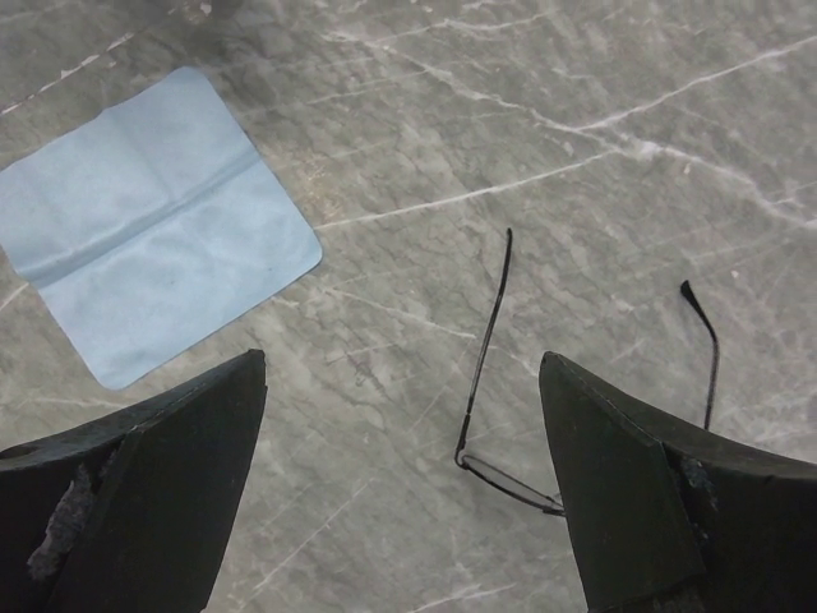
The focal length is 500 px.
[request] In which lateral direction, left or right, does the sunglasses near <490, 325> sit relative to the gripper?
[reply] Right
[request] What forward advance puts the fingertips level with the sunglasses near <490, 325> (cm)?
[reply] About 9.6 centimeters
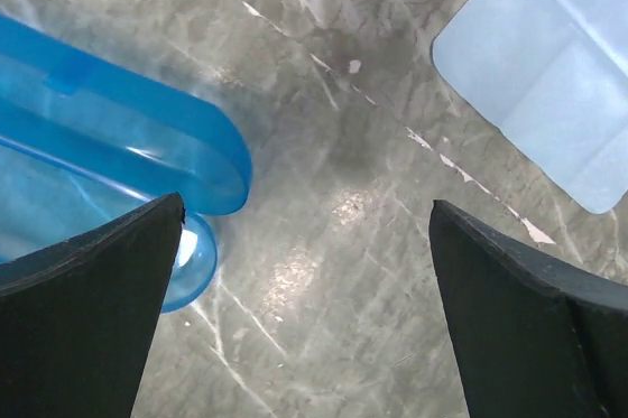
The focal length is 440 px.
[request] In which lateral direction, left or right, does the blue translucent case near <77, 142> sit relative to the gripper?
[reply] Left
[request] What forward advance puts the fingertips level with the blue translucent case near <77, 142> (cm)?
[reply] About 5.8 centimeters
